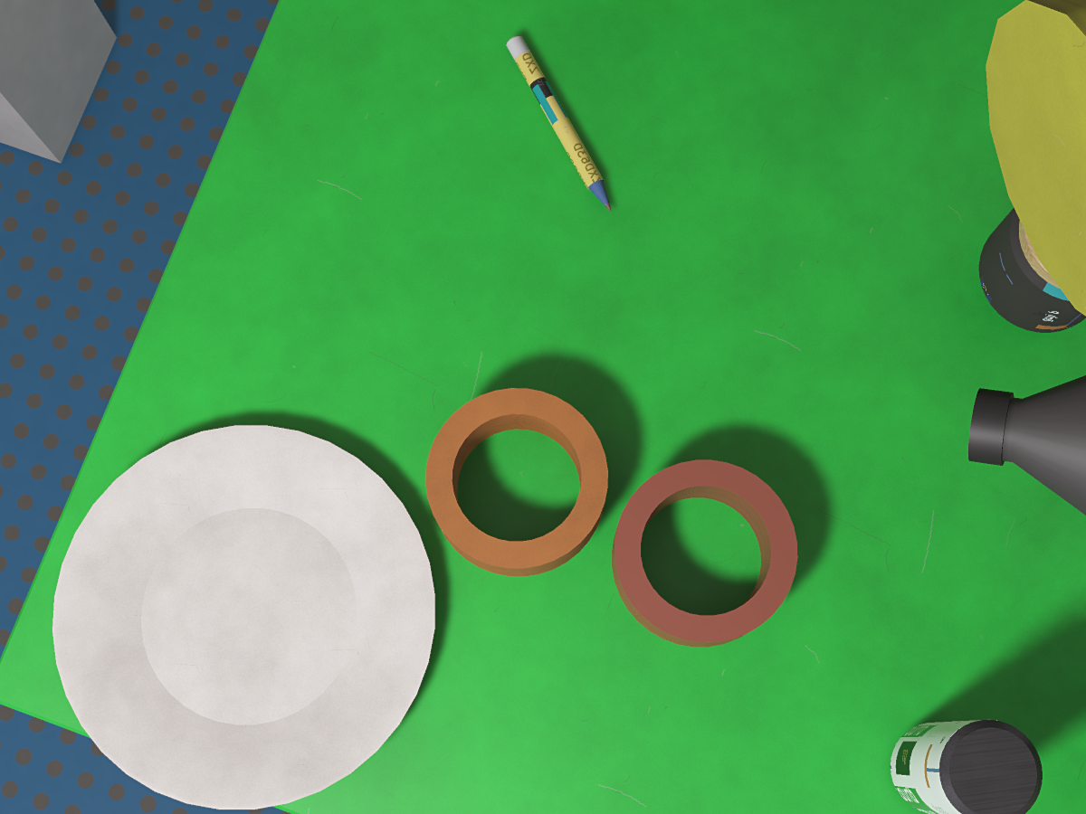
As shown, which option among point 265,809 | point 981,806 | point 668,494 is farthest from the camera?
point 265,809

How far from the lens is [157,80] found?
1.996 m

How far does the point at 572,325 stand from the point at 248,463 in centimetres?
21.8

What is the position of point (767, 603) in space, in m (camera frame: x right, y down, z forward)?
(0.130, 0.114, 0.935)

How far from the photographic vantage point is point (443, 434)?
957 mm

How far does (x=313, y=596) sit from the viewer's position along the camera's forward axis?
0.982 meters

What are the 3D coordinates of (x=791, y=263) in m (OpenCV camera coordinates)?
(0.157, -0.091, 1.026)

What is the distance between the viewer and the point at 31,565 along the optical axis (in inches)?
73.85

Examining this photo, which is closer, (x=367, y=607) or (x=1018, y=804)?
(x=1018, y=804)

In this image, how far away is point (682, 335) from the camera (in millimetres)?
1017

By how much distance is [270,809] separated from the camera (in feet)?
5.965

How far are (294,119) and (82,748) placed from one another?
1036 millimetres

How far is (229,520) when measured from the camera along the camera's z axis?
992 millimetres

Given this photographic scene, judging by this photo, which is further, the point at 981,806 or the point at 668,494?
the point at 668,494

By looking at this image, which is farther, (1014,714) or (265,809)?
(265,809)

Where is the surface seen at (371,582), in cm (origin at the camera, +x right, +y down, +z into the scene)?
(-10.4, 10.6, 97.9)

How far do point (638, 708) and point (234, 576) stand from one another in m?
0.257

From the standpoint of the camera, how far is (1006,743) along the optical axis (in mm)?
834

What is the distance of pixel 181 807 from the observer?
181.9 centimetres

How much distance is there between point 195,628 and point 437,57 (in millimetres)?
396

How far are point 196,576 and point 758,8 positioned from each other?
51.2 cm

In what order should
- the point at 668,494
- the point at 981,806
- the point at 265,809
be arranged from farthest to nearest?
the point at 265,809, the point at 668,494, the point at 981,806

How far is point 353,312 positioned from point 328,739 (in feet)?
0.867
